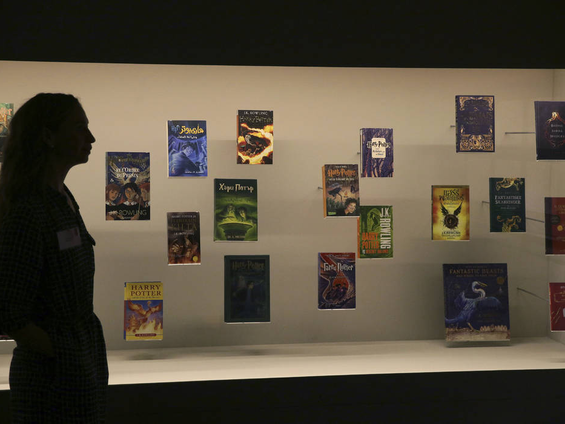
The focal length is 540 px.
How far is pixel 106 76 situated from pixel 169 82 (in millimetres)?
313

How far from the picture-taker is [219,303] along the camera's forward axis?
9.80 ft

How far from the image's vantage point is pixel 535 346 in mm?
3065

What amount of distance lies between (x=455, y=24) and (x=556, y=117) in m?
0.79

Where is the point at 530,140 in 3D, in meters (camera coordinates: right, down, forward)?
(1.40, -0.40, 3.07)

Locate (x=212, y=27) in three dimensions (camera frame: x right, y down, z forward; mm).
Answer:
(-334, -875, 2586)

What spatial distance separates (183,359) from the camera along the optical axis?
2.82 metres

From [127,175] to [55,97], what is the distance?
1.26 m

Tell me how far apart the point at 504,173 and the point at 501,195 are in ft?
0.53

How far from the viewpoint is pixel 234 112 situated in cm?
296

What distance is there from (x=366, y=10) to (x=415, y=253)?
1.37 m

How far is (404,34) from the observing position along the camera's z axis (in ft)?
8.85

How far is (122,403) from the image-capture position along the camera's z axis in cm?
250

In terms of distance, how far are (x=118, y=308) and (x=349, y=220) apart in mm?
1337

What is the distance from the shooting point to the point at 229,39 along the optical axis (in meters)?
2.60

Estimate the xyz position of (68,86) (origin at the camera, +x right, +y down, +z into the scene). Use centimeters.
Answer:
(-107, -63, 272)

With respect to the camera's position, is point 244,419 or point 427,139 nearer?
point 244,419

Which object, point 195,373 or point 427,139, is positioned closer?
point 195,373

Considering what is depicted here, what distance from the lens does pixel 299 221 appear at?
307cm

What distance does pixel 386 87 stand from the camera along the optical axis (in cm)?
308
